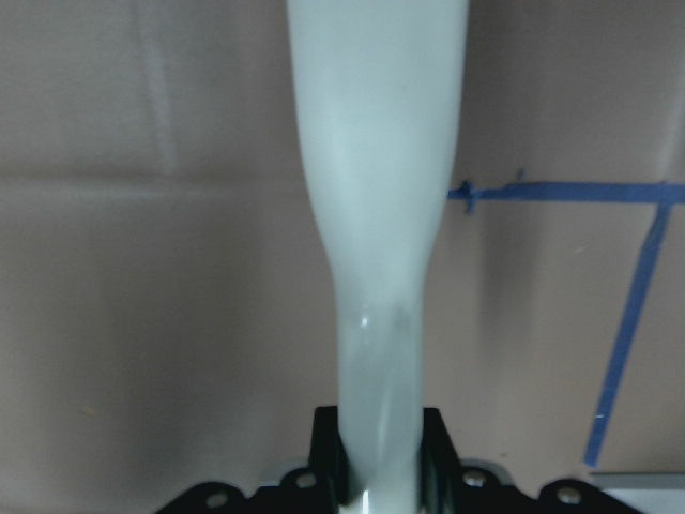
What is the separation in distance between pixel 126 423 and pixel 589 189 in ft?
0.865

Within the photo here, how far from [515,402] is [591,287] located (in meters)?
0.071

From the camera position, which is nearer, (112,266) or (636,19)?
(636,19)

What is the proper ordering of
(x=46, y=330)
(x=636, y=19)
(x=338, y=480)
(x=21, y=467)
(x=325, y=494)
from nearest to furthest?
(x=325, y=494)
(x=338, y=480)
(x=636, y=19)
(x=46, y=330)
(x=21, y=467)

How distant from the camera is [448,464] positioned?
12.2 centimetres

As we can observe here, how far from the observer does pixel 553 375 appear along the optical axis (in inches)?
9.82

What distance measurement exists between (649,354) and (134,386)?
0.263 metres

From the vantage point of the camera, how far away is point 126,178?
0.722 feet

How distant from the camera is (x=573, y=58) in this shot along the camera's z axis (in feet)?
0.630

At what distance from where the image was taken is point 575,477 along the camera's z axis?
275mm

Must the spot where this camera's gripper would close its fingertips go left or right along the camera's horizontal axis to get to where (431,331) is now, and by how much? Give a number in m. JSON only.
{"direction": "right", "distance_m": 0.030}

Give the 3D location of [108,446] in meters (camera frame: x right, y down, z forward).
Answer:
(-0.135, 0.106, 0.282)

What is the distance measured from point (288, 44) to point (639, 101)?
0.141 metres

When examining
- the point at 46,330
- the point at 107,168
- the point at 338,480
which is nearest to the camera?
the point at 338,480

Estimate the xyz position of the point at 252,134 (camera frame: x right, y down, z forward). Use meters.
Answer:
(-0.039, -0.053, 0.210)

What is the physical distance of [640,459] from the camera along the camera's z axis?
26.9 centimetres

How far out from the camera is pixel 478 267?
0.228 m

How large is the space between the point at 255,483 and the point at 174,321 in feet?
0.365

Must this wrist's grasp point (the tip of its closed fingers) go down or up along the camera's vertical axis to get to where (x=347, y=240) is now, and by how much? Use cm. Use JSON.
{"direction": "up", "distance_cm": 6.3}

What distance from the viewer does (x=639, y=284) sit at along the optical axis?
22.8cm

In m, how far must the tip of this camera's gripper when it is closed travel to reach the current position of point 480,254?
0.101

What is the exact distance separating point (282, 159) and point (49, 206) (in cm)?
11.1

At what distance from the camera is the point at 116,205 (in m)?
0.225

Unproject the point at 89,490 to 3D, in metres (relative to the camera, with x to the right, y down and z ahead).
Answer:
(-0.154, 0.139, 0.297)

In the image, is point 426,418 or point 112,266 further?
point 112,266

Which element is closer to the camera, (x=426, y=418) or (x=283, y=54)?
(x=426, y=418)

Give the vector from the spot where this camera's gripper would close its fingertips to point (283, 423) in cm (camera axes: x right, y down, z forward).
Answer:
(-4.6, 3.2, 10.9)
